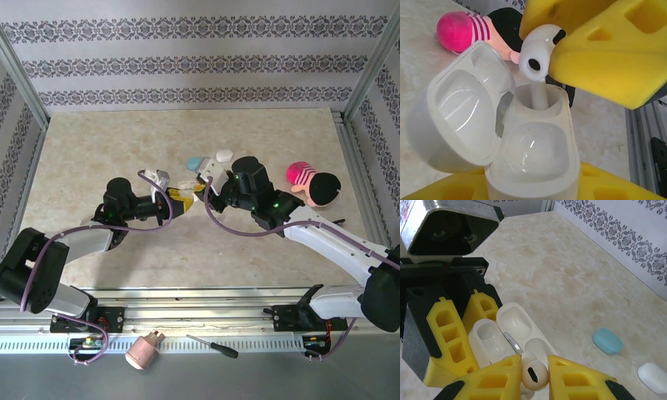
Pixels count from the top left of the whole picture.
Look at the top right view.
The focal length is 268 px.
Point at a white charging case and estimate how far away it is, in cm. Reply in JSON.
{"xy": [533, 173], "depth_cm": 5.9}
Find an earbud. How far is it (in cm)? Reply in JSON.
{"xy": [539, 52], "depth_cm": 8.1}
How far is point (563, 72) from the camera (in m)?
0.083
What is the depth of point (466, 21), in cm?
45.7
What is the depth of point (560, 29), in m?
0.088
